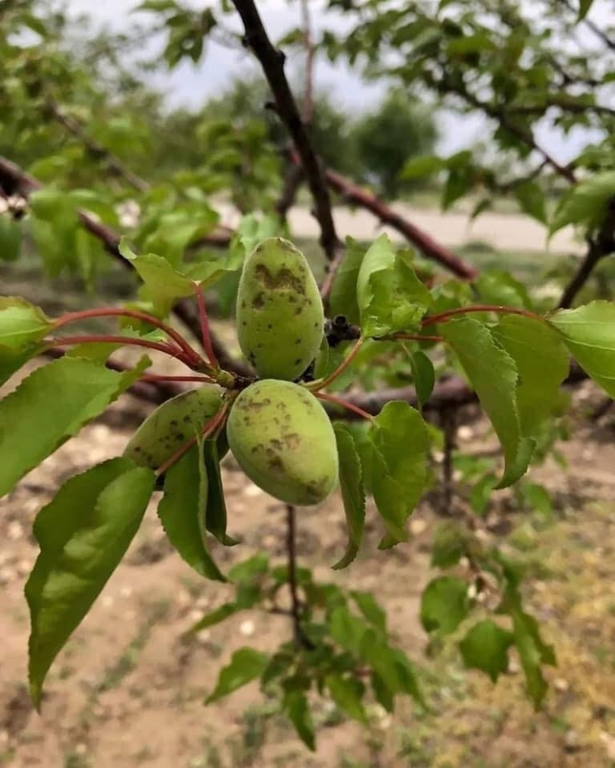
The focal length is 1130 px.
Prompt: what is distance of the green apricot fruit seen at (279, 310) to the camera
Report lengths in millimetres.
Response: Approx. 282 millimeters

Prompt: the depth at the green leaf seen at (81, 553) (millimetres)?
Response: Approx. 264 millimeters

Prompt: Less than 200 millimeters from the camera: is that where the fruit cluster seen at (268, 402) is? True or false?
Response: False

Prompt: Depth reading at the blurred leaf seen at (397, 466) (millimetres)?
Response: Approx. 291 millimeters

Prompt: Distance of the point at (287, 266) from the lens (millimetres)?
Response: Approx. 285 millimeters

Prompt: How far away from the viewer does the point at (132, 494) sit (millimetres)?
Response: Approx. 273 millimeters

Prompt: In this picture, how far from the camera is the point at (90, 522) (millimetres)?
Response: Approx. 268 millimeters

